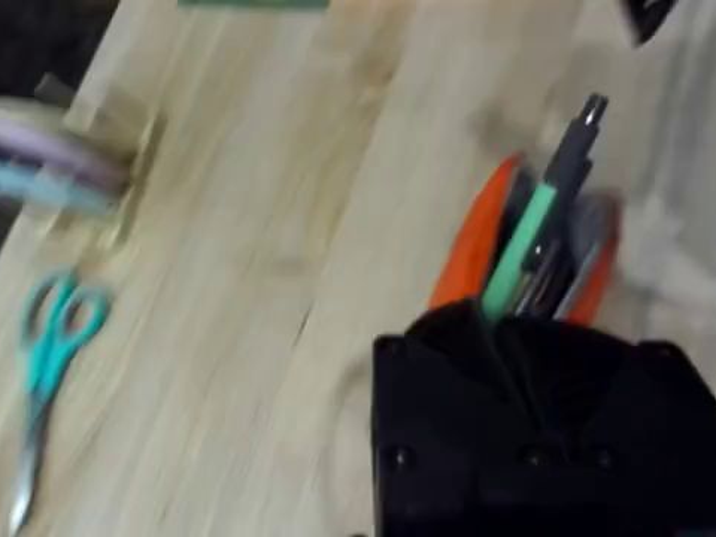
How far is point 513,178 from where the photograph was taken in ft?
1.20

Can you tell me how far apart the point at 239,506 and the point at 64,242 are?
29.2cm

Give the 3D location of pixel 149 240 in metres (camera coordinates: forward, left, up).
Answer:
(0.491, 0.187, 0.025)

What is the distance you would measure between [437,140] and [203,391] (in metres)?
0.28

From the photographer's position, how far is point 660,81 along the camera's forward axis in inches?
16.71

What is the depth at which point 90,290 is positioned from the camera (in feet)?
1.60

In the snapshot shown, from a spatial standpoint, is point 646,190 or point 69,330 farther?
point 69,330

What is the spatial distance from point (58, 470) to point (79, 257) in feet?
0.61

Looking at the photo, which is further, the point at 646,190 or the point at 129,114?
the point at 129,114

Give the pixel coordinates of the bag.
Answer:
[466,254]

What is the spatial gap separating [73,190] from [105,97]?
154mm

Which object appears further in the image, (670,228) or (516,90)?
(516,90)

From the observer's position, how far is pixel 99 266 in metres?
0.50

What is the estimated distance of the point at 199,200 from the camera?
49.0 centimetres

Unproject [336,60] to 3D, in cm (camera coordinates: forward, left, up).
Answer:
(49.4, 1.9, 18.8)

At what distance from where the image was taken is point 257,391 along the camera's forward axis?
0.43 meters

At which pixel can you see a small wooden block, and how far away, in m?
(57,155), 0.423 m

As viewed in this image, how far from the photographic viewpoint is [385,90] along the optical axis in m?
0.48

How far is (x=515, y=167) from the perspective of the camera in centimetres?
37.1
